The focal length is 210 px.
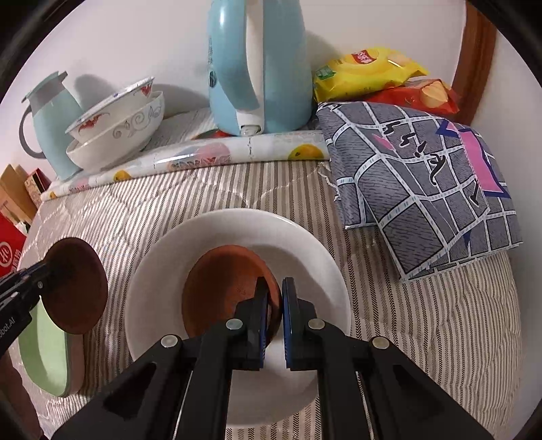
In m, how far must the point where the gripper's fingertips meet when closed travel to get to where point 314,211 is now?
0.092

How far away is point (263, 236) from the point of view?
0.416 ft

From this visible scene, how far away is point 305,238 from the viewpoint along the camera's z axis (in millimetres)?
114

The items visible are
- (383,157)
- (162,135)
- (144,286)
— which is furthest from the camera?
(162,135)

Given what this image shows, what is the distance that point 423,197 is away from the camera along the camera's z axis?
0.133 meters

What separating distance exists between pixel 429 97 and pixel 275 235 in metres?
0.256

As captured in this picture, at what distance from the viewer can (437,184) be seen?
0.522 ft

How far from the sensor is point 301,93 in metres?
0.215

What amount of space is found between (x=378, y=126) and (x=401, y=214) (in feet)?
0.339

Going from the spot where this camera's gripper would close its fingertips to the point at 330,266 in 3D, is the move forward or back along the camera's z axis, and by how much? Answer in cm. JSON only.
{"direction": "back", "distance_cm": 2.5}

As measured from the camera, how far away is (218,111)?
233 mm

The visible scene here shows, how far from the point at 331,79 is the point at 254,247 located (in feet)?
0.824

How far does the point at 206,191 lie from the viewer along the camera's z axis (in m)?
0.213

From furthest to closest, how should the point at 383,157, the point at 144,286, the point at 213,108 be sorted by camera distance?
the point at 213,108, the point at 383,157, the point at 144,286

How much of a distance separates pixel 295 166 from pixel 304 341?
0.192 m

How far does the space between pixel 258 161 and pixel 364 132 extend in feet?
0.410

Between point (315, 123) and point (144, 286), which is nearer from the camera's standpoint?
point (144, 286)

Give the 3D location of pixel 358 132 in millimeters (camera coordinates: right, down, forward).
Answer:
(70, -83, 152)

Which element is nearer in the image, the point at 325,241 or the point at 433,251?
the point at 433,251

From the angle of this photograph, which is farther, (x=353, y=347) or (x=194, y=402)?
(x=353, y=347)

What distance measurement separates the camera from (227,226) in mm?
128

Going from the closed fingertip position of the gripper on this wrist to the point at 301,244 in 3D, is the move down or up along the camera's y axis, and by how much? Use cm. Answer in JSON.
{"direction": "up", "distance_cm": 2.9}

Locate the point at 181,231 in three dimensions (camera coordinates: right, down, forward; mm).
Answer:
(-59, 0, 120)

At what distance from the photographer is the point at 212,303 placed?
4.88 inches

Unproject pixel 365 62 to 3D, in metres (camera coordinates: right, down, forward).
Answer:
(0.130, -0.246, 0.208)

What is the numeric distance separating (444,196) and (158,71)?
1.571 ft

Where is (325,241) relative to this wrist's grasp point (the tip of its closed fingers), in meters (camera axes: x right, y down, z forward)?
(0.042, -0.028, 0.047)
